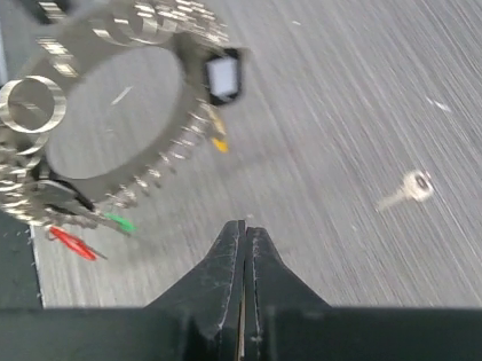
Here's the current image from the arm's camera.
The real width of the black tag @ (223, 69) is roughly 0.018 m.
The small silver key @ (417, 188) has a depth from the camera of 0.374 m.
